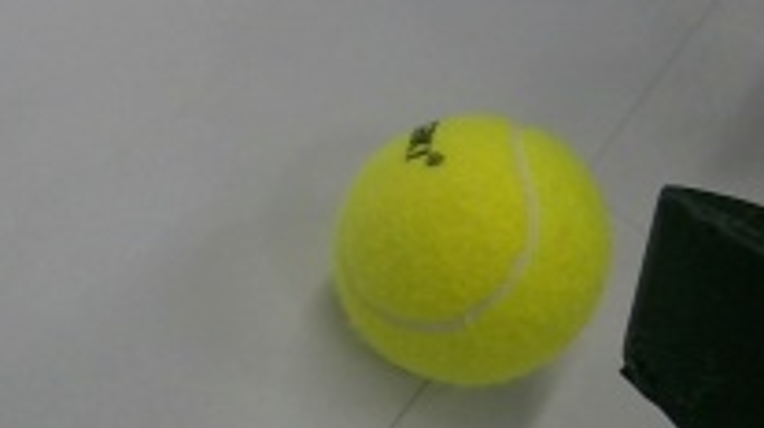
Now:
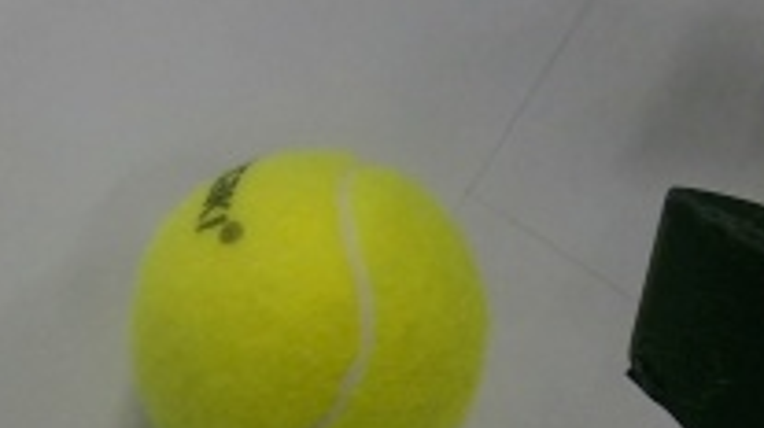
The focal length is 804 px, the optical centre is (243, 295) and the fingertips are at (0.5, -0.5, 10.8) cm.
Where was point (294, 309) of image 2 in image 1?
[483, 210]
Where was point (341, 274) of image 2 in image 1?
[518, 189]
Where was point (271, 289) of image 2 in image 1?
[466, 196]
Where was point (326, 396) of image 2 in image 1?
[501, 274]
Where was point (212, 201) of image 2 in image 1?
[415, 141]
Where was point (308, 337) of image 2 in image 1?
[492, 230]
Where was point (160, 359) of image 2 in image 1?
[373, 249]
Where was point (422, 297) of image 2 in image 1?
[573, 212]
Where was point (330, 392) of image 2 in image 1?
[504, 272]
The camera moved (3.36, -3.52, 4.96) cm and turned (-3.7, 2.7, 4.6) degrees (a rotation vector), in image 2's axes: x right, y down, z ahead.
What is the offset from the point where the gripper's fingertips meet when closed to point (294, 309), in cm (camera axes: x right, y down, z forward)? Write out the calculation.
Same point in image 1: (483, 210)
Lens distortion: small
Corrected for the turn = (483, 210) rotated by (3.7, -2.7, -4.6) degrees = (435, 141)
Parallax in y = 141 - 309 = -168 px
Pixels from centre = 141 - 295 = -154 px
Depth = (focal length * move down - pixels from centre * move ahead) / parallax = (804 * (-3.52) - (-154) * 4.96) / (-168) = (-2830.08 - (-763.84)) / (-168) = -2066.24 / (-168) = 12.3 cm
Right of the camera = (x - centre x) * depth / focal length = (294 - 243) * 12.3 / 804 = 0.8 cm
Down from the camera = (y - centre y) * depth / focal length = (309 - 295) * 12.3 / 804 = 0.2 cm
Offset = (right, down, depth) - fingertips = (0.8, 0.2, 12.3) - (0.5, -0.5, 10.8) = (0.3, 0.7, 1.5) cm
Is that point where the fingertips would close? maybe
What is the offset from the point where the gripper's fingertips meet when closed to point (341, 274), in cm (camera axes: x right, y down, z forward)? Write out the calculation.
Same point in image 1: (518, 189)
Lens distortion: small
Corrected for the turn = (518, 189) rotated by (3.7, -2.7, -4.6) degrees = (468, 117)
Parallax in y = 117 - 274 = -157 px
Pixels from centre = 117 - 295 = -178 px
Depth = (focal length * move down - pixels from centre * move ahead) / parallax = (804 * (-3.52) - (-178) * 4.96) / (-157) = (-2830.08 - (-882.88)) / (-157) = -1947.2 / (-157) = 12.4 cm
Right of the camera = (x - centre x) * depth / focal length = (341 - 243) * 12.4 / 804 = 1.5 cm
Down from the camera = (y - centre y) * depth / focal length = (274 - 295) * 12.4 / 804 = -0.3 cm
Offset = (right, down, depth) - fingertips = (1.5, -0.3, 12.4) - (0.5, -0.5, 10.8) = (1.0, 0.2, 1.6) cm
Is that point where the fingertips would close? no
